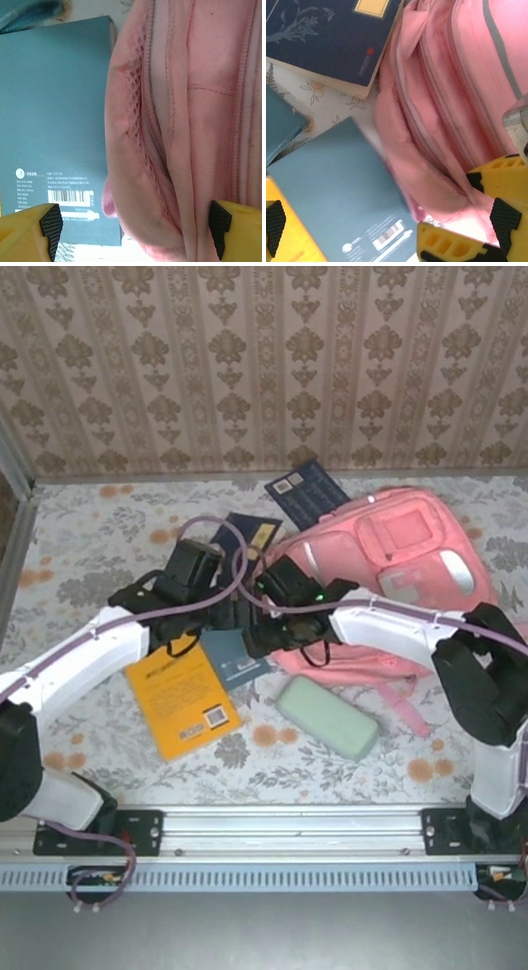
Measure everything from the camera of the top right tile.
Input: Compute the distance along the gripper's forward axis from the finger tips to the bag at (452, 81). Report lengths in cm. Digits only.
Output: 12.8
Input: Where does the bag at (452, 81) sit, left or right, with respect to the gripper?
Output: right
